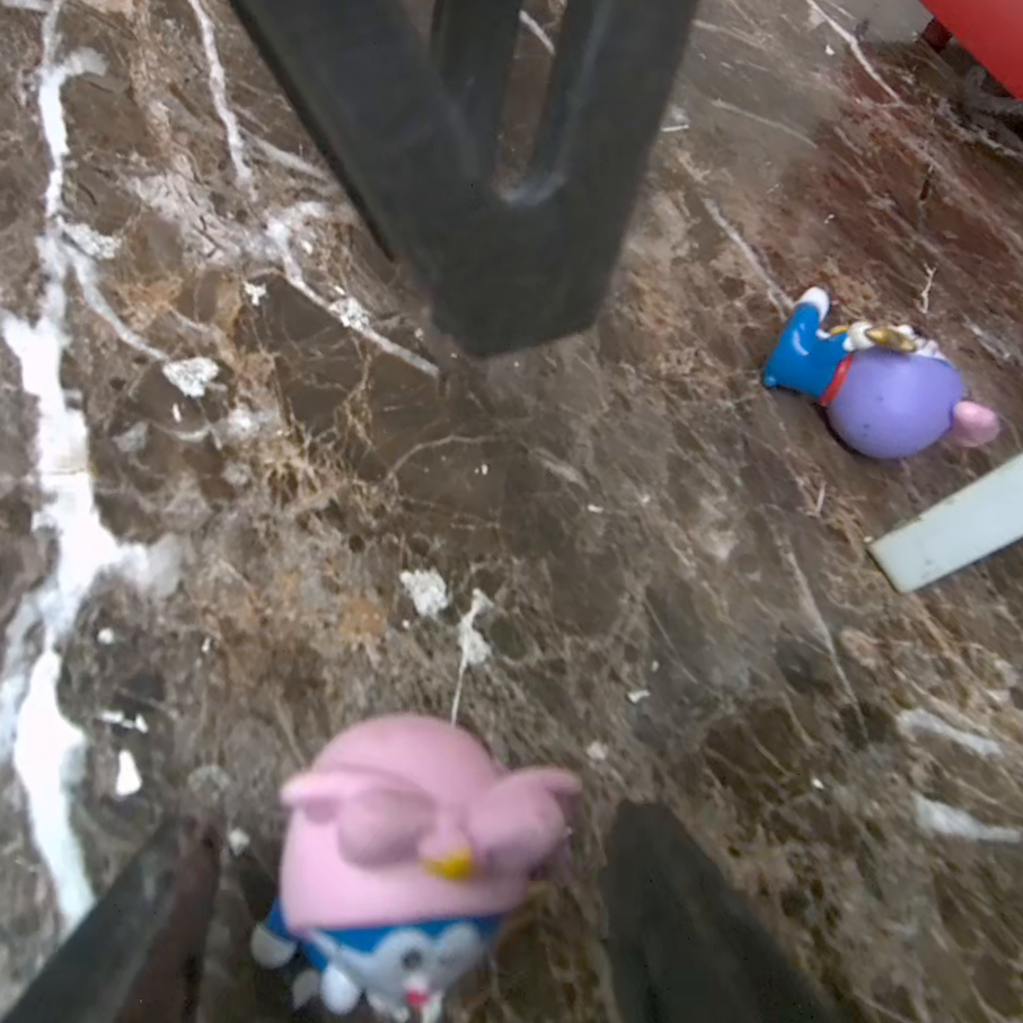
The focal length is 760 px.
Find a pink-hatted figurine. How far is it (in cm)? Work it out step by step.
Pixel: (422, 839)
Edges: (289, 824), (506, 915)
Span in the image = √((506 − 289)² + (915 − 824)²) = 235 px
Real span ≈ 2.7 cm
Distance = focal length × real span ÷ span in the image = 760 × 2.7 ÷ 235 = 8.7 cm
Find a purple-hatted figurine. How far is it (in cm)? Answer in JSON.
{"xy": [881, 379], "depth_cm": 17.6}
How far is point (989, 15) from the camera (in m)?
0.313
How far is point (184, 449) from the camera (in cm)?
14.7
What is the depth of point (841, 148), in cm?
27.6
